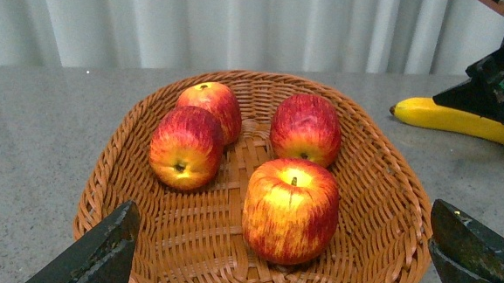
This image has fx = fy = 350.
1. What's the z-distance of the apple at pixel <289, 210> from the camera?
The apple at pixel <289, 210> sits about 8.7 in away.
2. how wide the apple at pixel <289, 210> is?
2.5 in wide.
